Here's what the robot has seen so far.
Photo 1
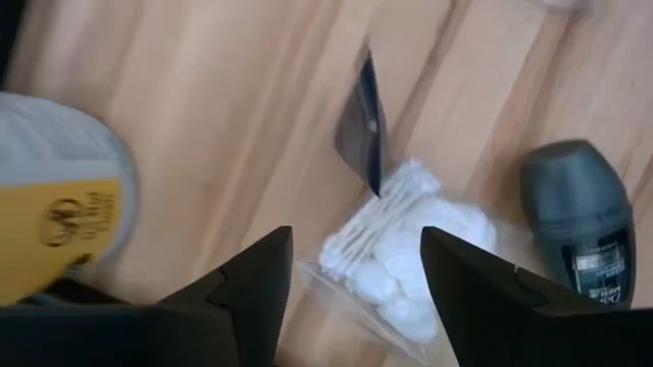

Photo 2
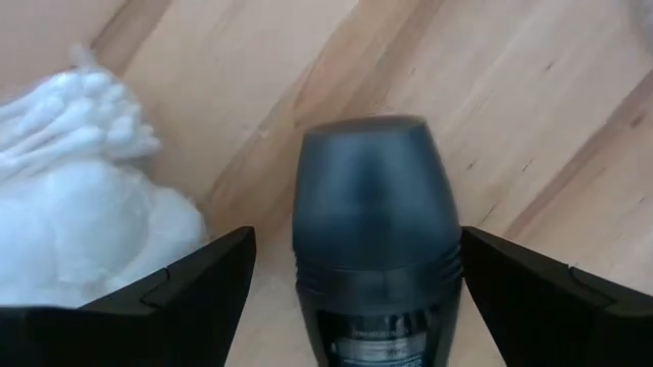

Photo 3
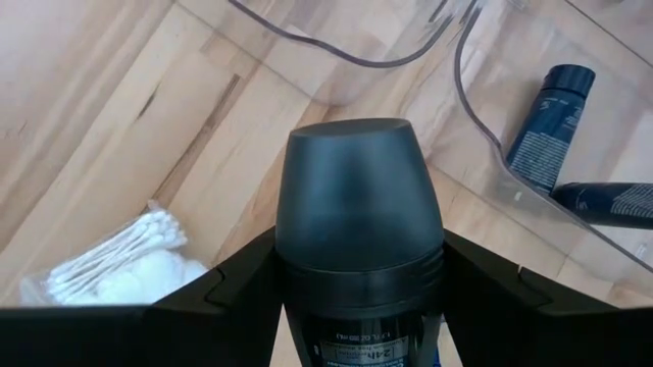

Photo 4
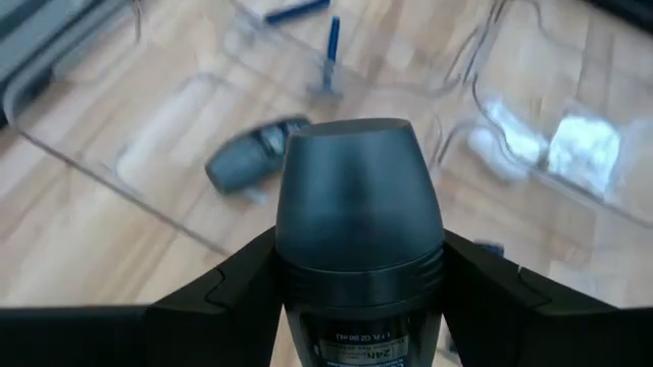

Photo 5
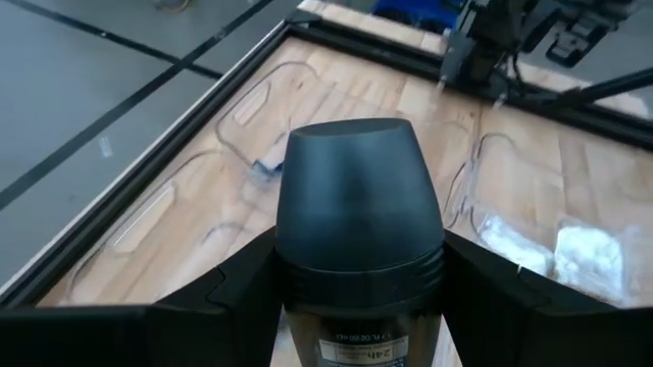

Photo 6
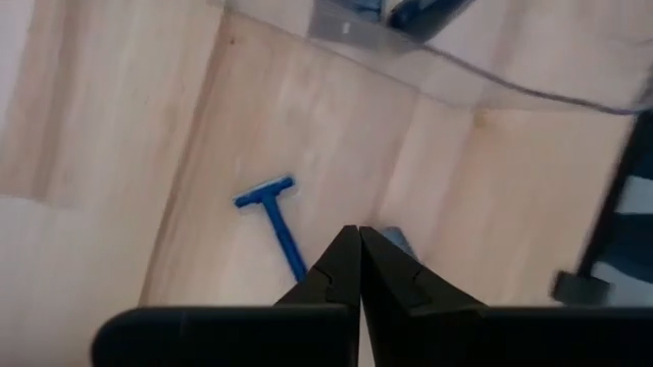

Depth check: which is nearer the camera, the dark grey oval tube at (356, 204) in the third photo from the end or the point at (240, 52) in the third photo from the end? dark grey oval tube at (356, 204) in the third photo from the end
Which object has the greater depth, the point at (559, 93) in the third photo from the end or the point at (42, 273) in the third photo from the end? point at (559, 93) in the third photo from the end
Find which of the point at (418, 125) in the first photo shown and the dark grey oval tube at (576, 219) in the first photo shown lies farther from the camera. point at (418, 125) in the first photo shown
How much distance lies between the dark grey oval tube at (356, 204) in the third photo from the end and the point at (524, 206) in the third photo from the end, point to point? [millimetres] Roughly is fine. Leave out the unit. 357
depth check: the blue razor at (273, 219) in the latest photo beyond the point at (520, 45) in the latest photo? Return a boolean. False
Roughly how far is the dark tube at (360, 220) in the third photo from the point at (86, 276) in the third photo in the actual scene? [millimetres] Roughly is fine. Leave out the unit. 195
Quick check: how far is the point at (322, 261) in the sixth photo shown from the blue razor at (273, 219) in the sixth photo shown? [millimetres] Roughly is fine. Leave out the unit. 137
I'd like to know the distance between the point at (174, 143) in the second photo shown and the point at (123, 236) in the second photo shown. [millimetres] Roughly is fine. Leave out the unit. 34
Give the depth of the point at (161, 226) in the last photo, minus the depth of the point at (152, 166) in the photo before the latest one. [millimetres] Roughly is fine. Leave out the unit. -203
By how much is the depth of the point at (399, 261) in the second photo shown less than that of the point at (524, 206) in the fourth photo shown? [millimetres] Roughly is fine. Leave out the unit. 284
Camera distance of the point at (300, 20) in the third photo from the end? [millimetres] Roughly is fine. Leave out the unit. 394
